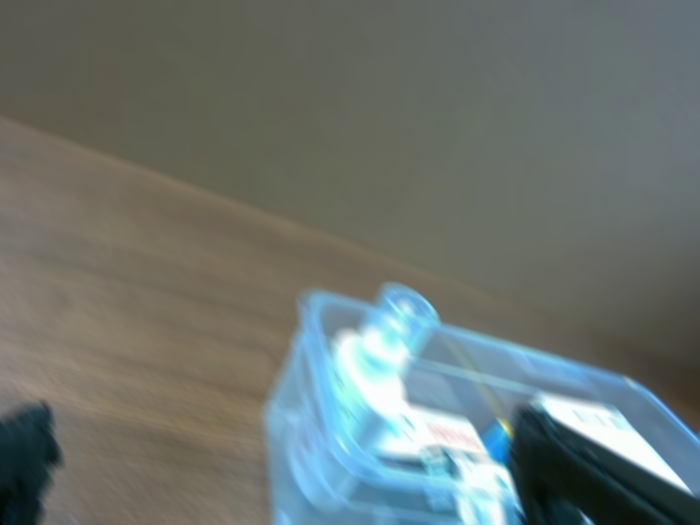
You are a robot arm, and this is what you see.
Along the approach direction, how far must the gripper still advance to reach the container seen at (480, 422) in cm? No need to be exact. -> Looking down the gripper's axis, the fingertips are behind the container seen at (480, 422) by 22 centimetres.
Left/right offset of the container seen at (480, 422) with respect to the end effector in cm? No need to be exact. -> The left/right gap between the gripper fingers and the container seen at (480, 422) measures 16 centimetres to the right.
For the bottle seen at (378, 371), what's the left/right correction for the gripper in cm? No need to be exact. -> The left/right gap between the gripper fingers and the bottle seen at (378, 371) measures 5 centimetres to the right.
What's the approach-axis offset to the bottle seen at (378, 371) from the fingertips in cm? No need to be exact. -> The approach-axis offset between the TCP and the bottle seen at (378, 371) is 12 centimetres.
